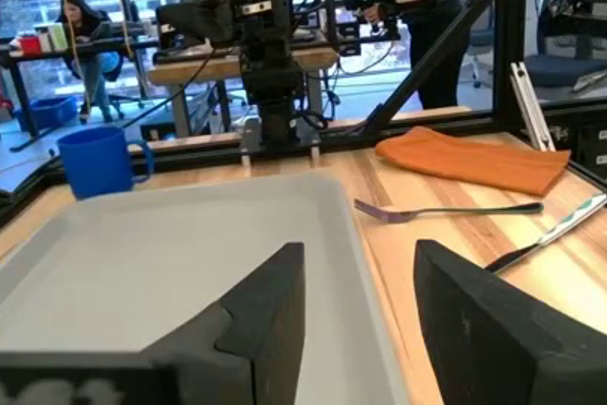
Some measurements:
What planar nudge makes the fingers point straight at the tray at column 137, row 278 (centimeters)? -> It needs 18.8 centimetres left and 19.5 centimetres down.
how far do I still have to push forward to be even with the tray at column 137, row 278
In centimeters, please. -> I'd say 31.1 centimetres.
